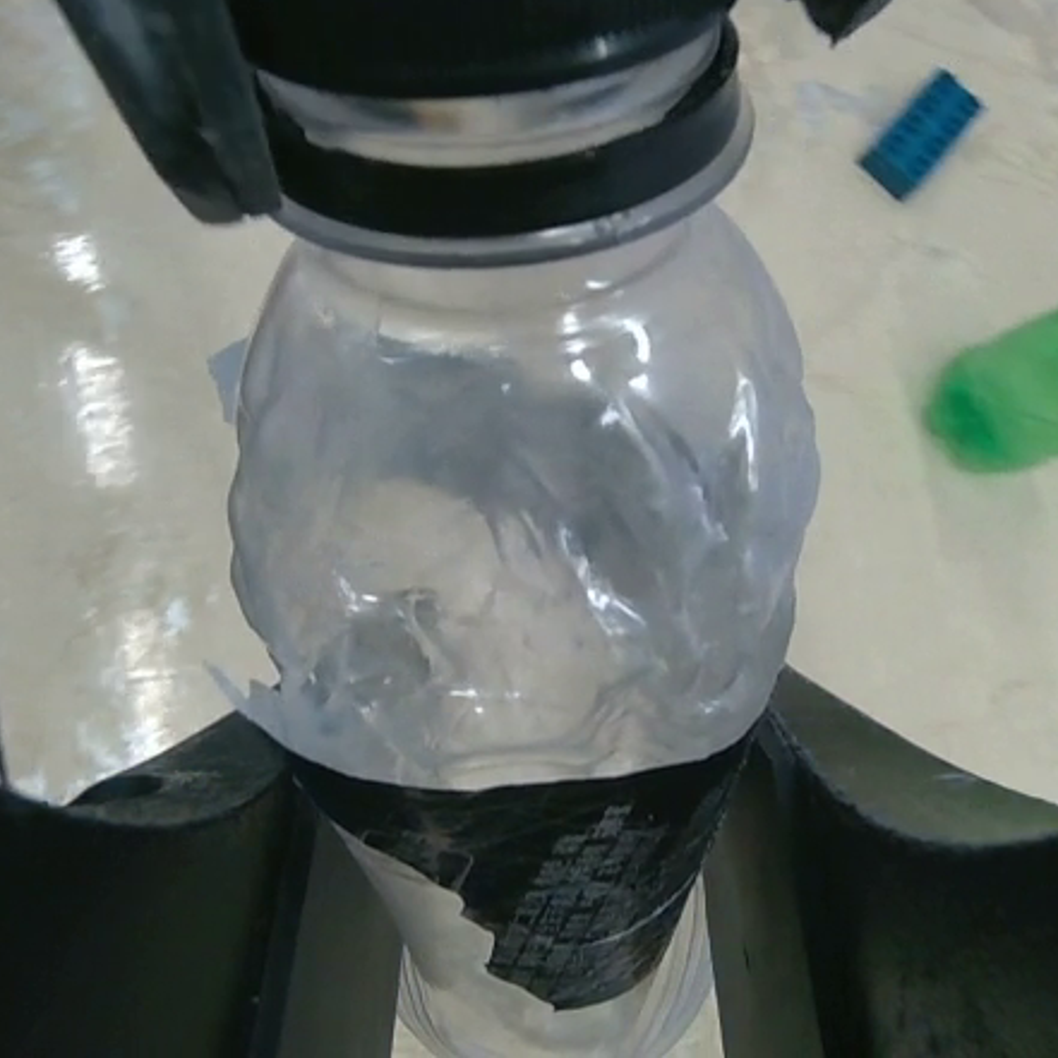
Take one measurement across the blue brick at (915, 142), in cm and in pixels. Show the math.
Physical size ≈ 6.6 cm
Edges: (881, 182), (963, 88)
Size in pixels = √((963 − 881)² + (182 − 88)²) = 125 px
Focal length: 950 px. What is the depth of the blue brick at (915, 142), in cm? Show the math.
Depth = focal length × physical size ÷ size in pixels = 950 × 6.6 ÷ 125 = 50.2 cm
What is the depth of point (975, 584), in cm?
46.1
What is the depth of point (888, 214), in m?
0.48
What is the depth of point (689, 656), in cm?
6.6
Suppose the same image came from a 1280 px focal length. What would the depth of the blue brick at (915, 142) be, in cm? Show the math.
Depth = focal length × physical size ÷ size in pixels = 1280 × 6.6 ÷ 125 = 67.6 cm
